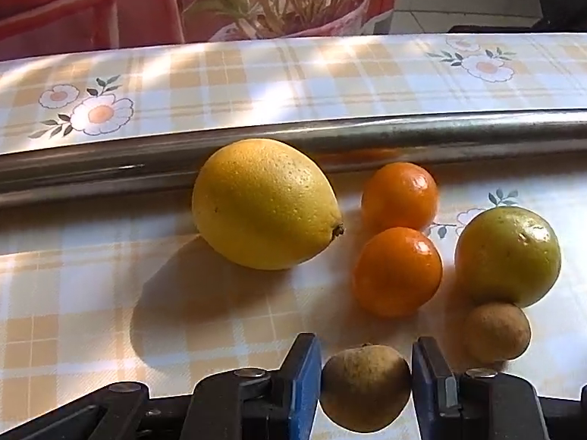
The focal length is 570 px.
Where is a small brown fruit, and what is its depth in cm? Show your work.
Location: (496, 331)
Edges: (459, 335), (532, 335)
Size in the image = 532 - 459 = 73 px
Actual size ≈ 3.1 cm
Depth = focal length × actual size / size in the image = 570 × 3.1 / 73 = 24.2 cm
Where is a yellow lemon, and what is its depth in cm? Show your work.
Location: (264, 202)
Edges: (233, 142), (292, 267)
Size in the image = √((292 - 233)² + (267 - 142)²) = 138 px
Actual size ≈ 5.7 cm
Depth = focal length × actual size / size in the image = 570 × 5.7 / 138 = 23.5 cm
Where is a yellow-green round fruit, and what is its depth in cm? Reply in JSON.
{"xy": [508, 256], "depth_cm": 23.5}
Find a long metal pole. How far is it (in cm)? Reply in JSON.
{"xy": [449, 133], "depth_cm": 30.2}
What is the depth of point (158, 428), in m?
0.091
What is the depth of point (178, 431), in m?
0.093
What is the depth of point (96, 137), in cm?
29.8
